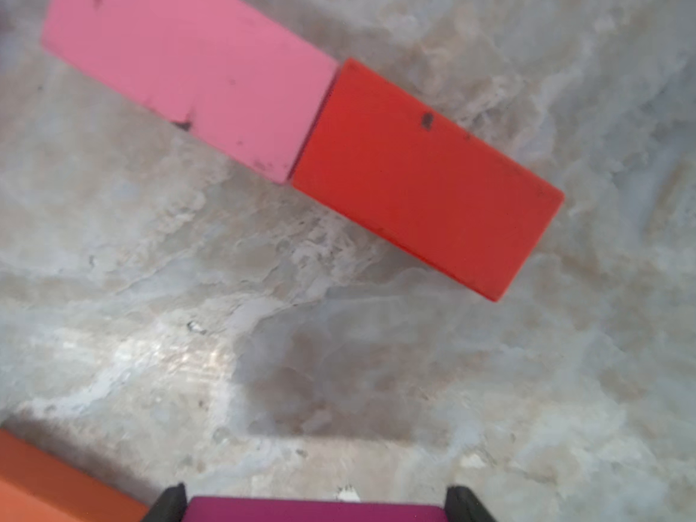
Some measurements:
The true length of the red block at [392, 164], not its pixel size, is 6.2 cm.
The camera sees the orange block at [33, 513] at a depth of 12.3 cm.
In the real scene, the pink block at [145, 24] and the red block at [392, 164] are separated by 6.4 cm, point to point.
